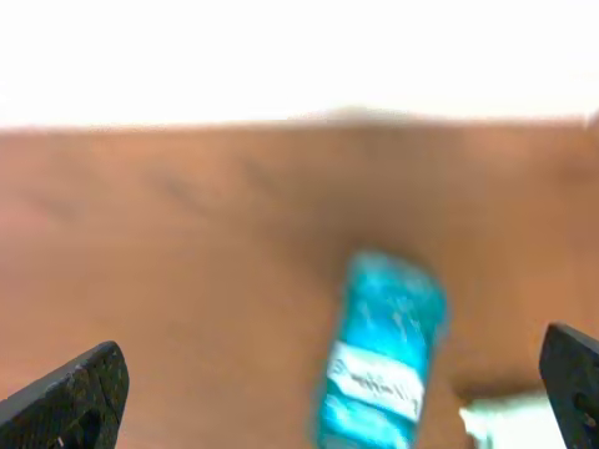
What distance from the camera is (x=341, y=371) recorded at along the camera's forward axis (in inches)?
10.91

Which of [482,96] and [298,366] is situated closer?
[298,366]

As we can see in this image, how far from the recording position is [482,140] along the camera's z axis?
0.422m

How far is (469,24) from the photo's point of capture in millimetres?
328

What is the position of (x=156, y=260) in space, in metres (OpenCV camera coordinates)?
(-0.112, 0.028, 0.327)

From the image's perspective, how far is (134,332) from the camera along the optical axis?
302 millimetres

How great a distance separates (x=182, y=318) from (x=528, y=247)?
314 millimetres

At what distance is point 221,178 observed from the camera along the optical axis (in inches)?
14.33

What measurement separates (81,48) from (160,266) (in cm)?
17.0

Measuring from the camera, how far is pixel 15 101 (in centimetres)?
33.6

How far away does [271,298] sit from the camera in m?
0.323

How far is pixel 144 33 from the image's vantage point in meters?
0.296

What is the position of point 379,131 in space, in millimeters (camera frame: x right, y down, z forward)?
(83, -95, 410)

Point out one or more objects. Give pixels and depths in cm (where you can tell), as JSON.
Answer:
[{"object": "bright white band", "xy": [301, 50]}, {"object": "brown wooden table", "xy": [115, 225], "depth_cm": 33.6}, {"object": "teal plastic bottle", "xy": [383, 349], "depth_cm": 28.6}]

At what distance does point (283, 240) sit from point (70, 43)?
21.2 cm

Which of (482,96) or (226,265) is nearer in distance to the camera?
(226,265)

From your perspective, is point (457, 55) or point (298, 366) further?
point (457, 55)

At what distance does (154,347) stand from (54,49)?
8.86 inches
